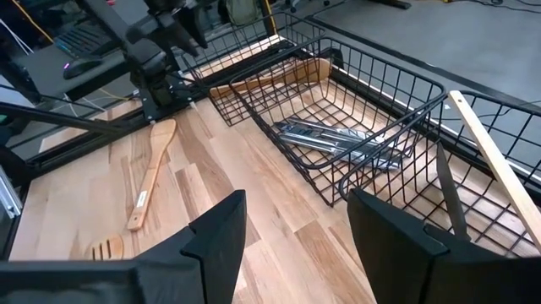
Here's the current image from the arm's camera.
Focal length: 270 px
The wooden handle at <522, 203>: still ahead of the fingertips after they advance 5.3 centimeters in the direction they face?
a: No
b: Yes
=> b
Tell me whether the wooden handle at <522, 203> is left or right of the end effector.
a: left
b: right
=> b
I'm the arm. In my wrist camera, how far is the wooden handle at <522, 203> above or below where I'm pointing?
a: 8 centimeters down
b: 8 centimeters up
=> a
